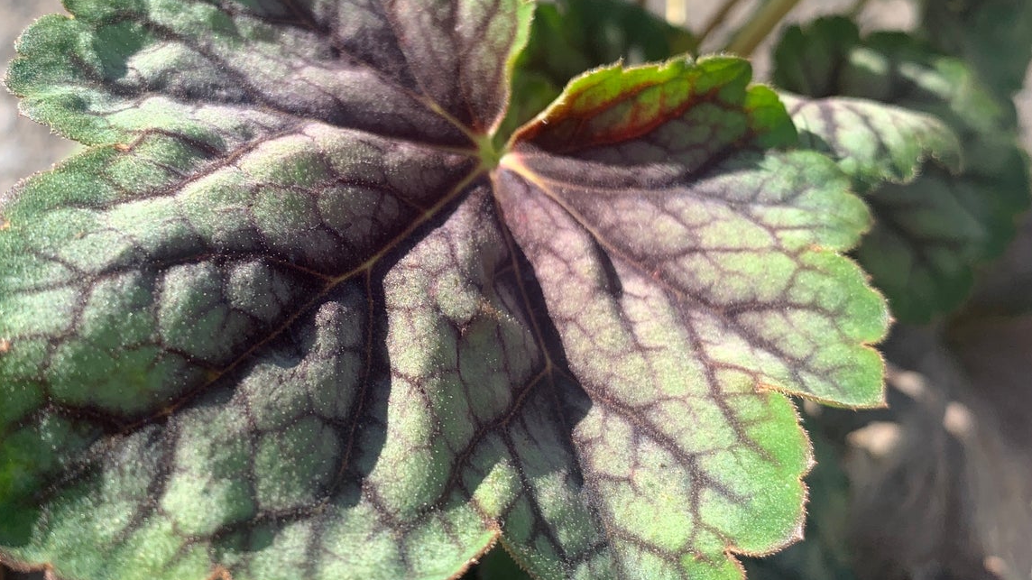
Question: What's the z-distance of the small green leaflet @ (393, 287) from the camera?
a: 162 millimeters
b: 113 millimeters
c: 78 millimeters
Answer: a

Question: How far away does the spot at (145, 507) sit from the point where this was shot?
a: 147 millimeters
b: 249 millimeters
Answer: a

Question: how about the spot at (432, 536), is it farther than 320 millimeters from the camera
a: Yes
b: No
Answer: b

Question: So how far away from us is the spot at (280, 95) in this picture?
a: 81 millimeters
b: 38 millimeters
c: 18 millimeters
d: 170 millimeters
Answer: d

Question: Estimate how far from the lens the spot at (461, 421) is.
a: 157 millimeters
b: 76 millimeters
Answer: a

